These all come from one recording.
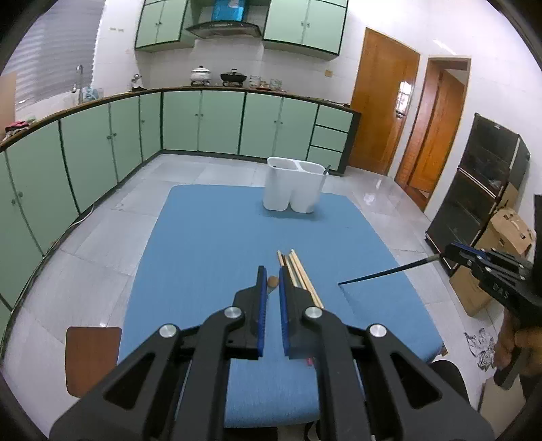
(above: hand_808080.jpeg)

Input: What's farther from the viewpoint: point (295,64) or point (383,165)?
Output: Point (383,165).
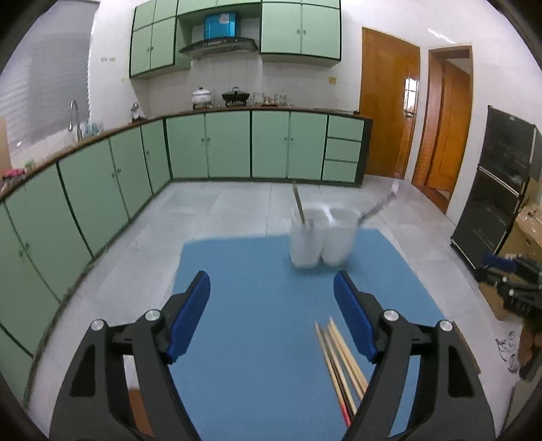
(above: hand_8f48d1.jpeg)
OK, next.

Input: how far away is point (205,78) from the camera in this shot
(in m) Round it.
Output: 2.0 m.
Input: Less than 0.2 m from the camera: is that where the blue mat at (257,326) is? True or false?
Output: False.
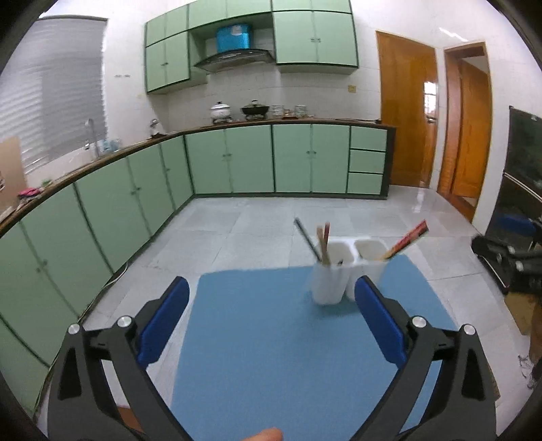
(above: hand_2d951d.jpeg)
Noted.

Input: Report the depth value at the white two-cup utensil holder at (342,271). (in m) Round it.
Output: 0.3 m.
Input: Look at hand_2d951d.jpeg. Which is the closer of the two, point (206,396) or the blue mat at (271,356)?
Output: Point (206,396).
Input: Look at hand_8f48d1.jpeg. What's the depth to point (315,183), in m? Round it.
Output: 2.2 m.
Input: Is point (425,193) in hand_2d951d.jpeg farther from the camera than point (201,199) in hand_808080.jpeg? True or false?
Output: True.
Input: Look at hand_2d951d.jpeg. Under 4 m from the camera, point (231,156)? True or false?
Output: True.
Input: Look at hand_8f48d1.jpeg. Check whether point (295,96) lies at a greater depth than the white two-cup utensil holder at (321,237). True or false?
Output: True.
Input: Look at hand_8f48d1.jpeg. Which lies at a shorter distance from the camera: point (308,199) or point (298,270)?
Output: Point (298,270).
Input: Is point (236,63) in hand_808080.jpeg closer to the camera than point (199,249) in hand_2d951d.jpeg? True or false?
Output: False.
